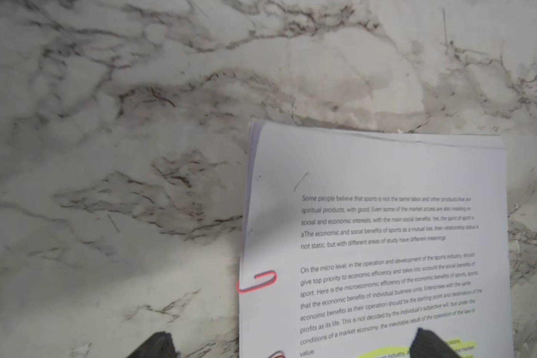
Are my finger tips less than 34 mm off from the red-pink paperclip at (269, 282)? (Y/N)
N.
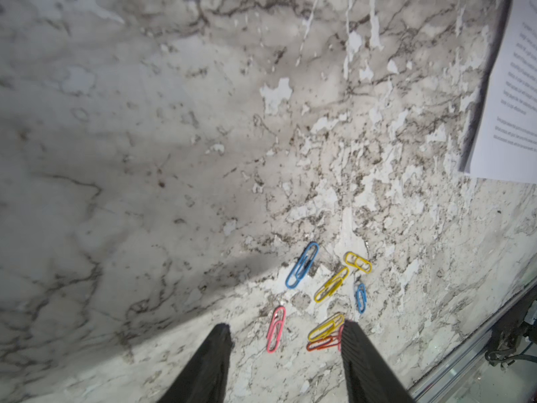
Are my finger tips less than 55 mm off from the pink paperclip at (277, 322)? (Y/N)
Y.
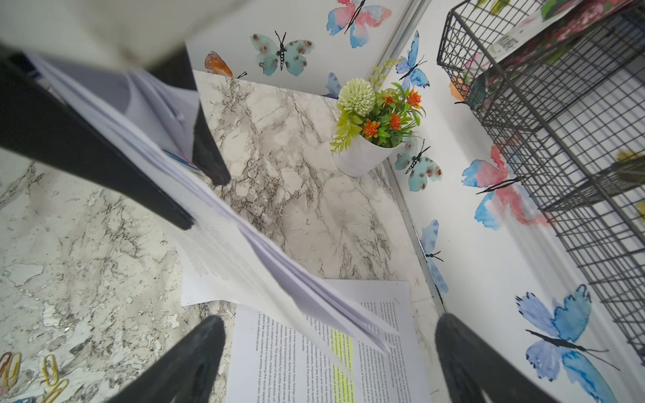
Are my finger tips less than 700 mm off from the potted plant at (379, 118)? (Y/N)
Y.
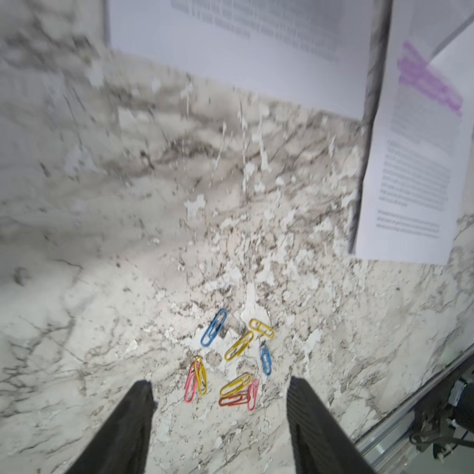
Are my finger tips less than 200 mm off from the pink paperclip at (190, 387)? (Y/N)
Y.
